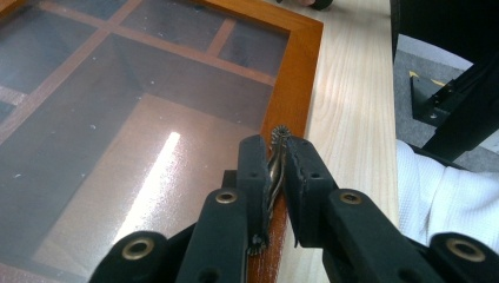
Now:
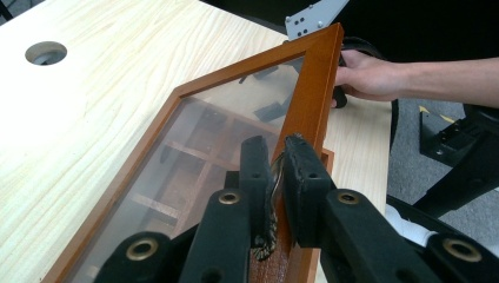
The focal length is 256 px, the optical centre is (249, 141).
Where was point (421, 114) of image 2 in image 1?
[412, 79]
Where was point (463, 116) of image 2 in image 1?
[454, 77]
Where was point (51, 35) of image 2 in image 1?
out of view
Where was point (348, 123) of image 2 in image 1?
[336, 26]
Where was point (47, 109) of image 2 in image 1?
out of view
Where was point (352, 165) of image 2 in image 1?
[344, 72]
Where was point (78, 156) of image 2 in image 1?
out of view
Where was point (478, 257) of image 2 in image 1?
on the gripper
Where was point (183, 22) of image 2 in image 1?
out of view
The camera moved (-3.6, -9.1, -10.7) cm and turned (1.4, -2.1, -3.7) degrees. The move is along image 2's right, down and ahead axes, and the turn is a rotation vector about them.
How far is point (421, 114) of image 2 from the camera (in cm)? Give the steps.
Same point in image 1: (412, 79)
Lens distortion: small
With the camera's turn undone = (412, 79) rotated by (-1.4, 2.1, 3.7) degrees = (428, 95)
Parallax in y = 95 − 114 = -19 px
Pixels from centre = 95 − 141 = -46 px
Depth = (focal length × move down − pixels from centre × move ahead) / parallax = (256 × (-9.1) − (-46) × (-10.7)) / (-19) = (-2329.6 − 492.2) / (-19) = -2821.8 / (-19) = 148.5 cm
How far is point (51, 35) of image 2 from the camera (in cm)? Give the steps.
Same point in image 1: out of view, so can't triangulate
Depth by eye ≈ 37.8 cm
